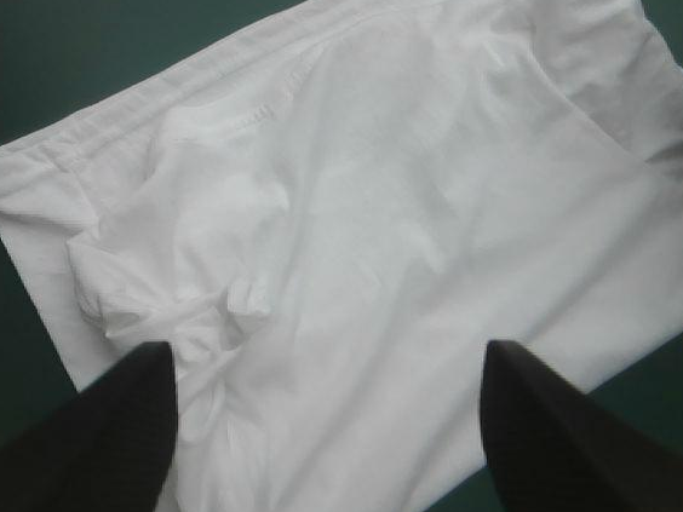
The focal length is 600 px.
### how far away is the white T-shirt near column 406, row 183 from the camera in this shot
No need to be exact.
It's roughly 15 inches from the lens.

